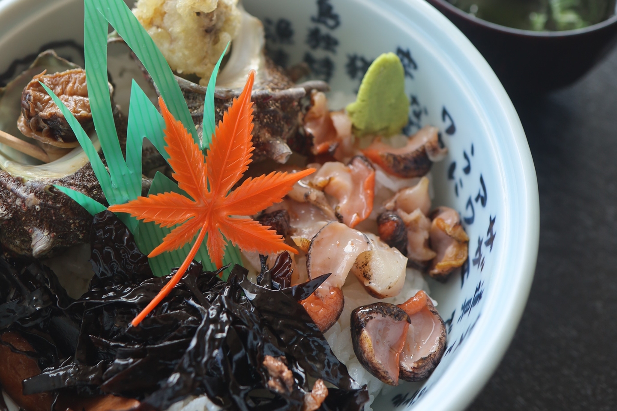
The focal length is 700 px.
Of the green wasabi mound @ x=381, y=99 and the plastic garnish stem @ x=172, y=281, the one nearer the lens is the plastic garnish stem.
The photo places the orange plastic maple leaf @ x=214, y=193 at a depth of 17.4cm.
In camera coordinates, pixel x=8, y=18 has a depth of 19.6cm.
